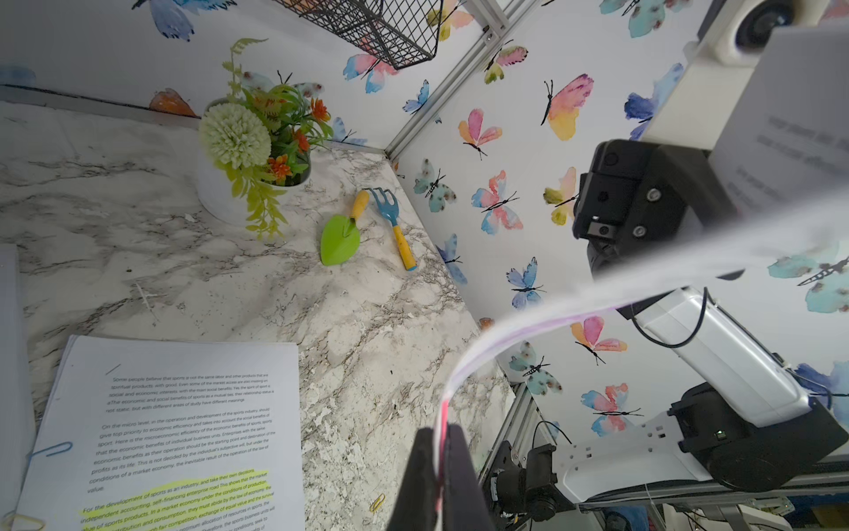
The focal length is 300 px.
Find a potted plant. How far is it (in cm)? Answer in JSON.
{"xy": [261, 128], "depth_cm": 32.0}
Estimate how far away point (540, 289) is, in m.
0.768
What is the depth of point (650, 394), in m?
0.684
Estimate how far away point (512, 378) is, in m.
0.852
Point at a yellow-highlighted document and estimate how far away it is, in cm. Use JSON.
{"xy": [181, 428], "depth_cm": 30.0}
